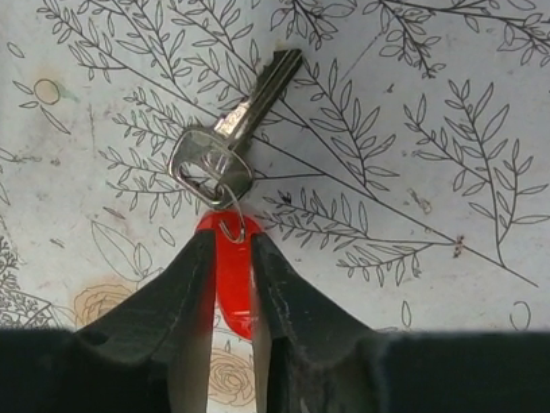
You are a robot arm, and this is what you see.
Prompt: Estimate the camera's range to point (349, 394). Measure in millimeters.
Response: 40

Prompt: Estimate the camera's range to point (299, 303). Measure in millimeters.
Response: 95

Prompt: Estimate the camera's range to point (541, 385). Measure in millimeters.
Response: 34

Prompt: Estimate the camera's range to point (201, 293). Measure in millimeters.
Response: 102

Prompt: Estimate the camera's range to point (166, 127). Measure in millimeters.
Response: 147

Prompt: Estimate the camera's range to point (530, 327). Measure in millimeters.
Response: 153

